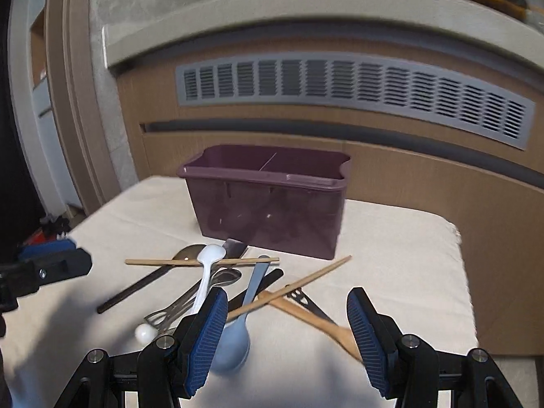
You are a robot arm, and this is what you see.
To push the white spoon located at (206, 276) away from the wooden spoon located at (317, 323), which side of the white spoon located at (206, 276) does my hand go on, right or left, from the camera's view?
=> right
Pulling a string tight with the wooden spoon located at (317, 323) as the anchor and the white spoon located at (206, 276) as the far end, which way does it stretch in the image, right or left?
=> left
